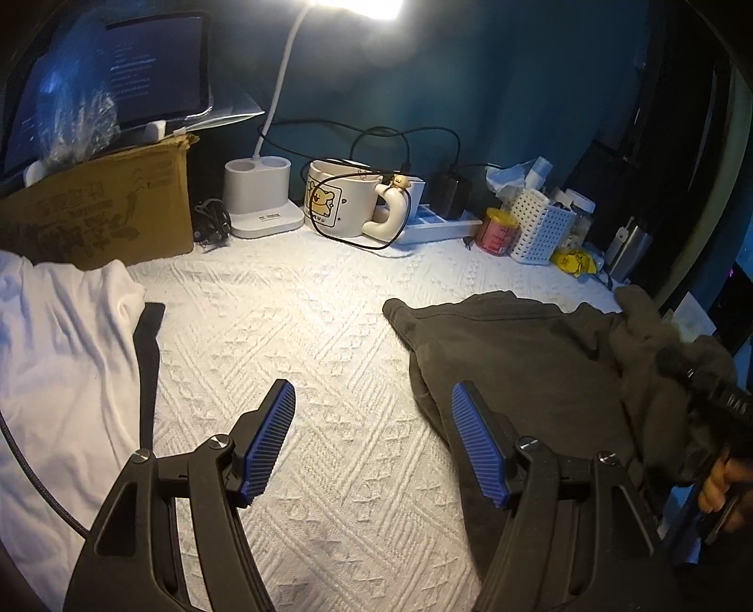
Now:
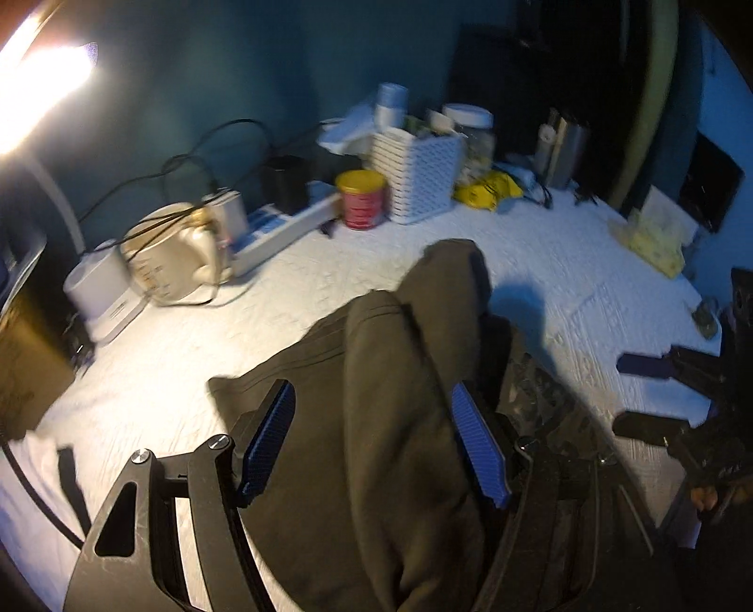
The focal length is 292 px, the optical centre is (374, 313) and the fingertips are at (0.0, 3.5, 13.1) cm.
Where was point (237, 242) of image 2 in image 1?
[410, 218]
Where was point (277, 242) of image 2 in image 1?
[434, 234]
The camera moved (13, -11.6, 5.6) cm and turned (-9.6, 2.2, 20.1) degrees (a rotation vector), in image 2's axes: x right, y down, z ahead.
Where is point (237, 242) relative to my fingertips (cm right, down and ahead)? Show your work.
Same point in image 1: (410, 218)
Lens distortion: too large to triangulate
Depth ≈ 30.6 cm
Right of the camera ≈ -15.9 cm
Down from the camera ≈ -8.2 cm
From the fingertips = (right, down, depth) - fingertips = (-15.9, -8.2, 30.6) - (0.0, 3.5, 13.1) = (-15.9, -11.7, 17.5) cm
Between the fingers? no
